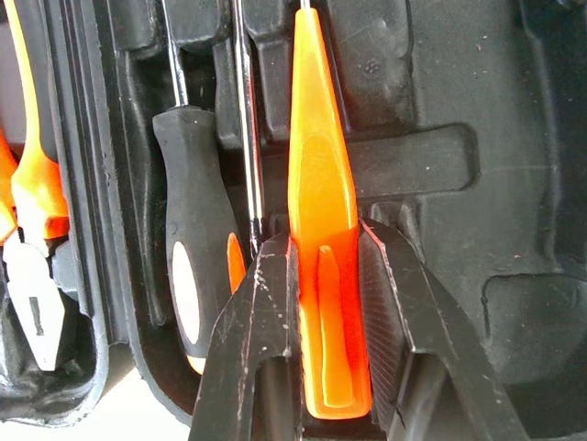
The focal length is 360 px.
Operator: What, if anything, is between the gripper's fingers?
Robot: The bright orange handle of a tool is between the gripper's fingers.
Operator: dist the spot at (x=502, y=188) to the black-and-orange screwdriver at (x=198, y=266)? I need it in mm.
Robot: Somewhere around 86 millimetres.
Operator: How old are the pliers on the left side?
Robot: I can't tell how old the pliers are from the photo.
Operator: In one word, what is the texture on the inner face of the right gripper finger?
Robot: Ridged
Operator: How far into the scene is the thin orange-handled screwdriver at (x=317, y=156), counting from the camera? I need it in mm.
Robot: About 92 millimetres from the camera.
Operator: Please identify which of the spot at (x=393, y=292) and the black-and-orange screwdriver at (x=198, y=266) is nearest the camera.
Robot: Looks like the spot at (x=393, y=292).
